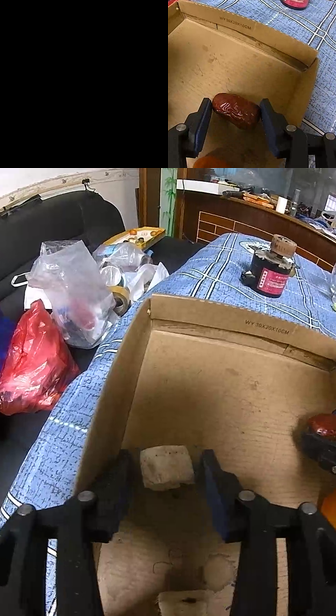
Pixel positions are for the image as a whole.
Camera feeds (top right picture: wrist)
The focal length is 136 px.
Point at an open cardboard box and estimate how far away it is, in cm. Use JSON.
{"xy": [237, 24], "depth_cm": 15.1}
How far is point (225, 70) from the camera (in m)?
0.151
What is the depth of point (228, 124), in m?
0.123
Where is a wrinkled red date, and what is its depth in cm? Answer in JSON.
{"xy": [236, 110], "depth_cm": 10.3}
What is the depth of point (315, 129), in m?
0.116
